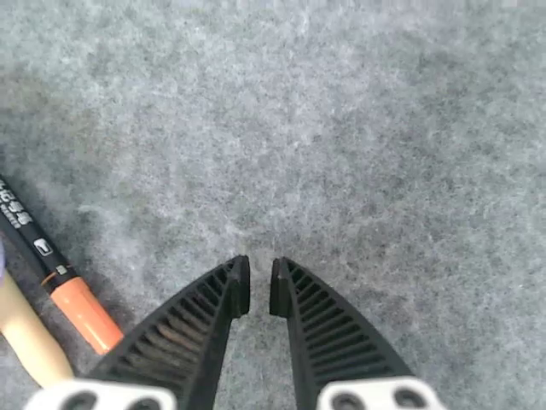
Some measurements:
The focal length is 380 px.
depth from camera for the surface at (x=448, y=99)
It's about 15.2 cm away.
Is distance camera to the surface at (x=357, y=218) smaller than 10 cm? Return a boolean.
false
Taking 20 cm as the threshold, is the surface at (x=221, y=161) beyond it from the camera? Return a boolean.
false
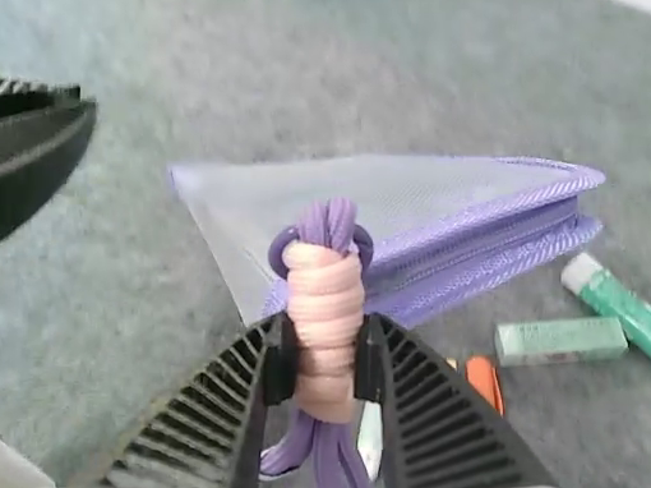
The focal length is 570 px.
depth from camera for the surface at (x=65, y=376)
It's about 31.0 cm away.
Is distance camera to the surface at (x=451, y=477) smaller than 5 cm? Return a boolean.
false
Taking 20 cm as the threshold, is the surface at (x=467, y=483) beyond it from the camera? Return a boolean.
false
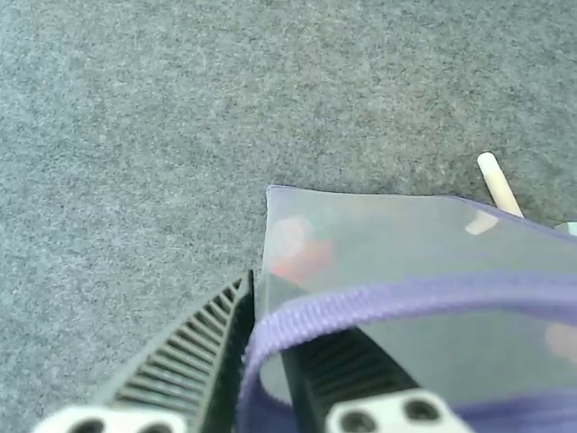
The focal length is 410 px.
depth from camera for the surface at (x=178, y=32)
It's about 32.7 cm away.
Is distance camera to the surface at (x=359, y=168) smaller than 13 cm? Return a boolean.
false
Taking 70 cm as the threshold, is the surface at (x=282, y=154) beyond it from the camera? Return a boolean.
false
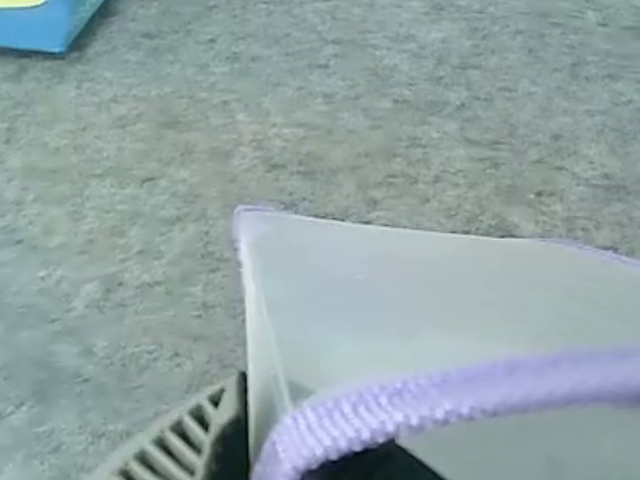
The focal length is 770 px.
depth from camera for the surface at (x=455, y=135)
It's about 35.2 cm away.
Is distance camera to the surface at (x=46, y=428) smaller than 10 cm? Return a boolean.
false
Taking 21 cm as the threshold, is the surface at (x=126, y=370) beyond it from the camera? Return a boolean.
true
